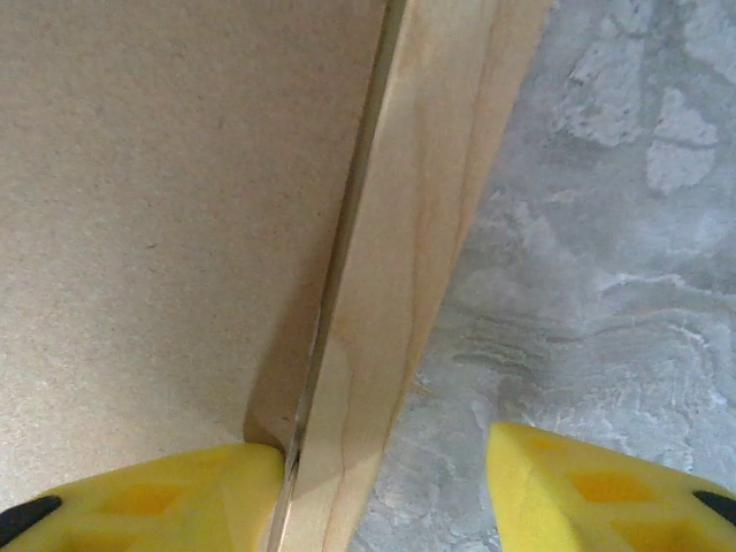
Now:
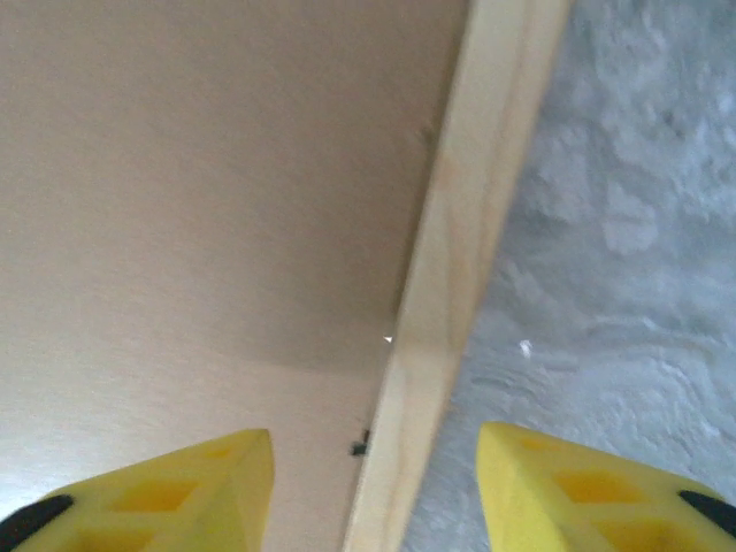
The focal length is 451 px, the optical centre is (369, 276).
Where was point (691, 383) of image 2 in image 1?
[709, 350]
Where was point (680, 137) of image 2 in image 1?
out of view
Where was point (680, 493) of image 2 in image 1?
on the gripper
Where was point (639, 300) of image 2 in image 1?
[673, 253]
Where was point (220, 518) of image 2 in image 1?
on the gripper
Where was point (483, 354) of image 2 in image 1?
[472, 325]
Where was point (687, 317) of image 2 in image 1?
[722, 273]
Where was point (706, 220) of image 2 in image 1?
out of view
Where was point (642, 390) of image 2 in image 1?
[654, 360]
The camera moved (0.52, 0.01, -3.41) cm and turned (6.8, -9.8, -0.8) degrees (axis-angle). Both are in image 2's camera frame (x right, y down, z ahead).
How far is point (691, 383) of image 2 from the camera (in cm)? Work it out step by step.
In image 1: (709, 350)
Lens distortion: small
Corrected for the turn = (709, 350) rotated by (-6.8, 9.8, 0.8) degrees = (862, 431)
Shift in x = 862 - 691 = 171 px
Pixels from centre = 862 - 369 = 493 px
Depth = (focal length · move right - pixels from centre · move ahead) / shift = (451 · 0.52 - 493 · (-3.41)) / 171 = (234.52 - (-1681.13)) / 171 = 1915.65 / 171 = 11.2 cm
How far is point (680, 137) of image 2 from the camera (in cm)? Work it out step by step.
In image 1: out of view, so can't triangulate
Depth by eye ≈ 9.1 cm
